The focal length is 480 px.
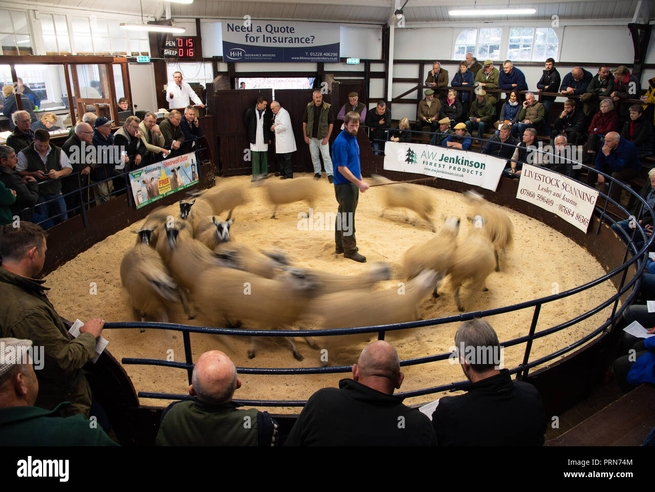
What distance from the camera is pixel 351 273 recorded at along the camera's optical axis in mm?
6451

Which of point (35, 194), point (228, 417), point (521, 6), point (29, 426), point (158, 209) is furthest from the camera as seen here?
point (521, 6)

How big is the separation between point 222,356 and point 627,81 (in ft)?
38.0

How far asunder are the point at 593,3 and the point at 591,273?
9.38 meters

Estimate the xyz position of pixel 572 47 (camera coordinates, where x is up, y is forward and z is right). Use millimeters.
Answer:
(5516, 13466, 6806)

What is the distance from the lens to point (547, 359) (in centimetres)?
385

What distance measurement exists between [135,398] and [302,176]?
8692mm

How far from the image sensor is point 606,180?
338 inches

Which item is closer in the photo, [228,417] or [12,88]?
[228,417]

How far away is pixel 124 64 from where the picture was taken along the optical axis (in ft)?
33.8

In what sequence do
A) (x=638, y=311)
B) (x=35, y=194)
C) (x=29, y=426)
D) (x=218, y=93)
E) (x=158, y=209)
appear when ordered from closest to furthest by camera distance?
(x=29, y=426) → (x=638, y=311) → (x=35, y=194) → (x=158, y=209) → (x=218, y=93)

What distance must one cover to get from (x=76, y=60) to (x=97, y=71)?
428 cm

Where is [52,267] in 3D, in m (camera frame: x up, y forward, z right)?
(-0.29, 6.62, -3.77)

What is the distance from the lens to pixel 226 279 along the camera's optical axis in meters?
4.66

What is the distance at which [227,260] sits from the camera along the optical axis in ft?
17.3

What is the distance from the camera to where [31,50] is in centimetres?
1042

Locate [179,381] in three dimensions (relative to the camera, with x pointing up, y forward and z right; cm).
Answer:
(-122, 436, -133)

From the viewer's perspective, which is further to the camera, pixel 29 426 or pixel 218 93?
pixel 218 93

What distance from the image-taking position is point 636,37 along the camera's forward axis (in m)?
11.6

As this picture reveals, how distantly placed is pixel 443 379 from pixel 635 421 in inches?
58.0

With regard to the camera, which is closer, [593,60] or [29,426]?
[29,426]

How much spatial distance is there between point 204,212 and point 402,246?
312 centimetres

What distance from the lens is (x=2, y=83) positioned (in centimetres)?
962
